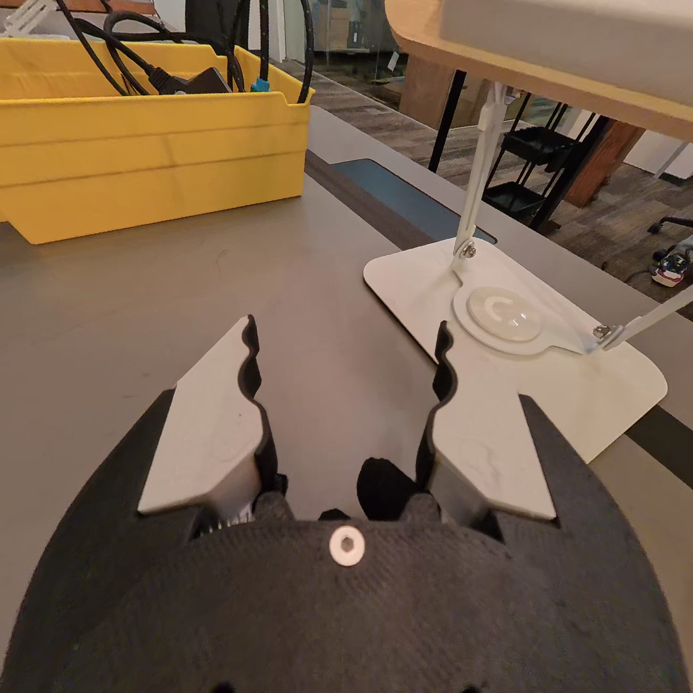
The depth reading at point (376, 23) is 383.0 cm.
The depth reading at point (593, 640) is 4.0 cm.
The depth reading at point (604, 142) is 179.6 cm.
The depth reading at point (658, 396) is 21.6 cm.
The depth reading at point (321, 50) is 407.3 cm.
